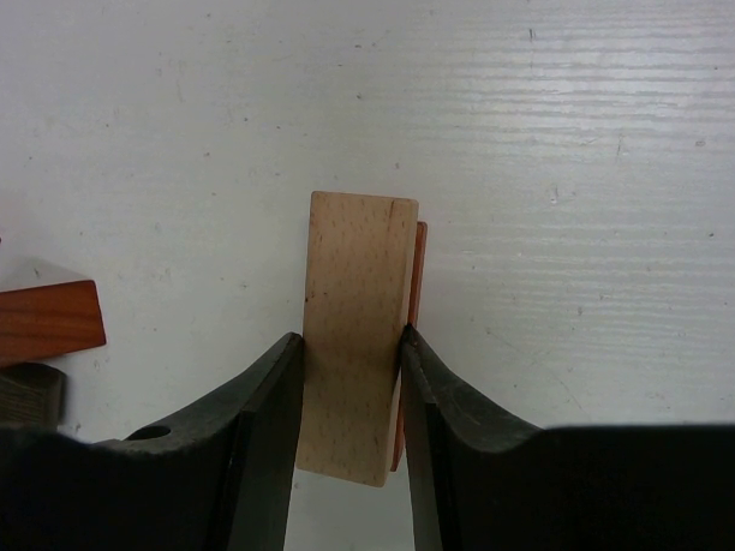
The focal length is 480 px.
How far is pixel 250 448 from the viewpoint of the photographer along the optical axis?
0.08m

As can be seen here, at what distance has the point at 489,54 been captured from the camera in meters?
0.16

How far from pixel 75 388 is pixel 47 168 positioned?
0.10 metres

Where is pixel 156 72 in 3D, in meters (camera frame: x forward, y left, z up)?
(0.189, 0.084, 0.081)

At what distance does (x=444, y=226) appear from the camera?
0.556ft

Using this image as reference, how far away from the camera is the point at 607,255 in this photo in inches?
6.22

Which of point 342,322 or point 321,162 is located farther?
point 321,162

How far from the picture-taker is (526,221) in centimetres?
16.3

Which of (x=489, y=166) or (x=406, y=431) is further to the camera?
(x=489, y=166)

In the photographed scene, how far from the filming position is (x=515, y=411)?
0.559 ft

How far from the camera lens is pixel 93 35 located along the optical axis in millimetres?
193

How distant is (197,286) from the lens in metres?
0.20

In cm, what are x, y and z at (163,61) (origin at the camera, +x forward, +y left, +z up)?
(18.7, 8.1, 8.5)

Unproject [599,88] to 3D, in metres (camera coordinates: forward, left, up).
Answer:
(0.153, -0.076, 0.061)

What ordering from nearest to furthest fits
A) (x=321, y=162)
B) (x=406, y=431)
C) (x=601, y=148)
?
(x=406, y=431) → (x=601, y=148) → (x=321, y=162)

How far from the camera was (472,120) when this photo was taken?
0.537 ft

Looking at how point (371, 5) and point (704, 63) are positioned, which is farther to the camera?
point (371, 5)

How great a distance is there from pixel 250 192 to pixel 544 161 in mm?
109

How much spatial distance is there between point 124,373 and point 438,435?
0.18 metres

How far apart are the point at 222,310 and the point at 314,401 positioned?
0.222 feet

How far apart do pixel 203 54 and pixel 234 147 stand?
0.04 meters

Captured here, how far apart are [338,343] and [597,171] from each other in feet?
0.34

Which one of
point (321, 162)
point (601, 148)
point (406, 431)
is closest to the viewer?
point (406, 431)
